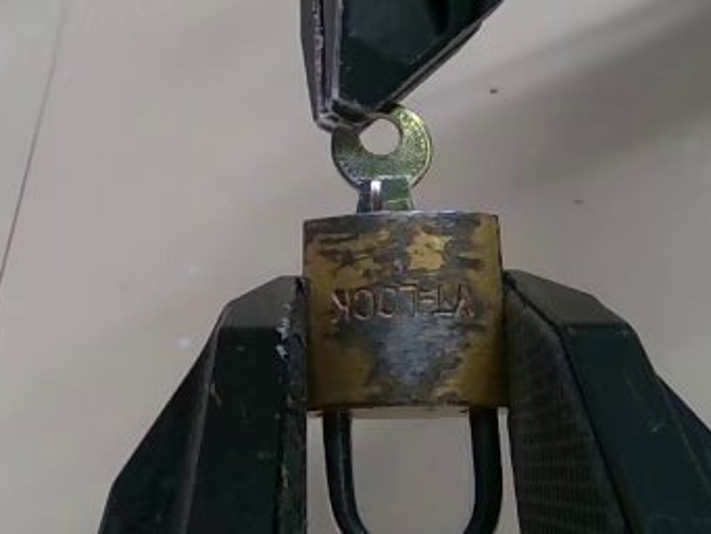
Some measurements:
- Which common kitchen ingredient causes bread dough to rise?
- Yeast.
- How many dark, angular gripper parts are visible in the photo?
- Three.
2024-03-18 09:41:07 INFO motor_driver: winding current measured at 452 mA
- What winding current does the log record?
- 452 mA.
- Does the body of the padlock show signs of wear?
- Yes, it does.
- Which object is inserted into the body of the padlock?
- A key.
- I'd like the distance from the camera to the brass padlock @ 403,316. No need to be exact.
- around 4 in
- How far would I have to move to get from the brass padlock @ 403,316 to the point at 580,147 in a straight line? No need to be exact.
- around 7 in
